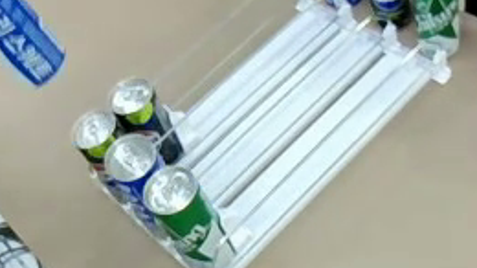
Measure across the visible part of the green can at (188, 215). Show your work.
Physical size ≈ 4.4 cm
Endpoints: (168, 230), (207, 202)
Size in the image = √((207 − 168)² + (230 − 202)²) = 48 px
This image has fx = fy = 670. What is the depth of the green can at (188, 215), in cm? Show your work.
Depth = focal length × physical size ÷ size in the image = 670 × 4.4 ÷ 48 = 61.4 cm
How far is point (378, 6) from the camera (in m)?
0.794
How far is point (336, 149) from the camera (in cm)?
74.7
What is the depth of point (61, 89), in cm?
92.7
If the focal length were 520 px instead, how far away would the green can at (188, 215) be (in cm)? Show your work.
Depth = focal length × physical size ÷ size in the image = 520 × 4.4 ÷ 48 = 47.7 cm
